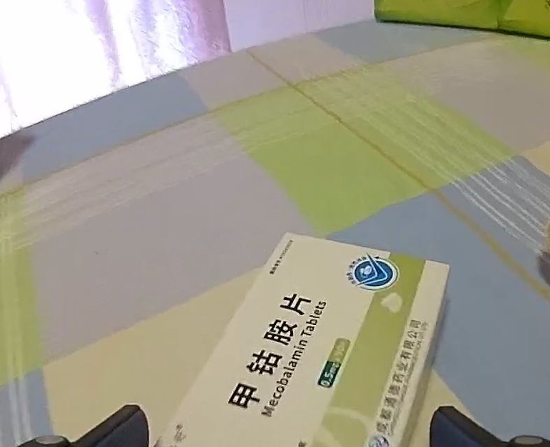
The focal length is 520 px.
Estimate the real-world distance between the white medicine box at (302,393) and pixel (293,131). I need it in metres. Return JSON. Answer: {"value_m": 0.213}
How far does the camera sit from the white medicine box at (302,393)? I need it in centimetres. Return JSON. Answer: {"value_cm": 15.4}
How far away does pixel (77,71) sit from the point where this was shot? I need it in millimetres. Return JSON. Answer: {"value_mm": 1188}
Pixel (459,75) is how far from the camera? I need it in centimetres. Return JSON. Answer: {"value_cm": 39.0}
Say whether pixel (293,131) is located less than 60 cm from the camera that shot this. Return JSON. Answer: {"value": true}
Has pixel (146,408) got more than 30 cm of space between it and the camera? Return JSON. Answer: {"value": false}
